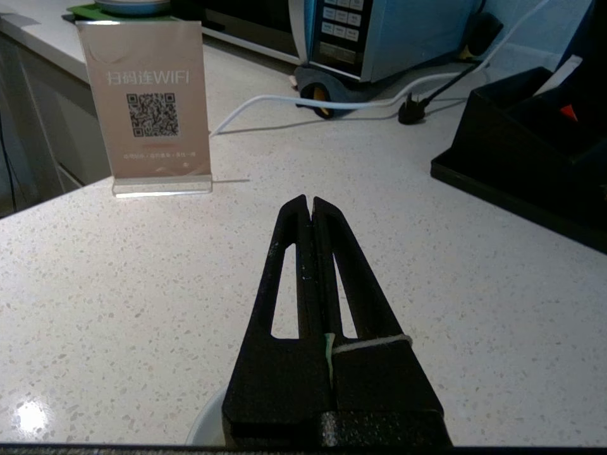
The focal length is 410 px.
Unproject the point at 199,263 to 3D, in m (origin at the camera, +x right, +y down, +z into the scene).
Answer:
(-0.088, 0.030, 0.343)

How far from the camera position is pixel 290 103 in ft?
1.976

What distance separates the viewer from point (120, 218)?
37.8 centimetres

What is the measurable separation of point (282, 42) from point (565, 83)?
0.394 metres

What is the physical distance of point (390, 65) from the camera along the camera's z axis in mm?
639

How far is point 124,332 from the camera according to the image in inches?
11.20

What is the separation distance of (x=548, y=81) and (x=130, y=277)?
51.8 centimetres

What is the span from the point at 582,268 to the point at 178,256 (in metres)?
0.355

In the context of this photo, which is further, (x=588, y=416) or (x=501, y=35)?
(x=501, y=35)

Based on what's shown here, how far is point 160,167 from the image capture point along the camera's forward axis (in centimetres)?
41.2

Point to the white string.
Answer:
(372, 343)

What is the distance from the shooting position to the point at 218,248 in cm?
35.9

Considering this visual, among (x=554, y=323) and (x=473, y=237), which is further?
(x=473, y=237)

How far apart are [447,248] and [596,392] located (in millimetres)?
150

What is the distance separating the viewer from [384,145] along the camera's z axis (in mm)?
524

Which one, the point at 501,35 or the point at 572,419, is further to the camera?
the point at 501,35

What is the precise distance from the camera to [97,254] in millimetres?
339

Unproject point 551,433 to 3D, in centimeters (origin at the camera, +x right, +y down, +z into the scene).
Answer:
(15.2, 12.7, 26.1)
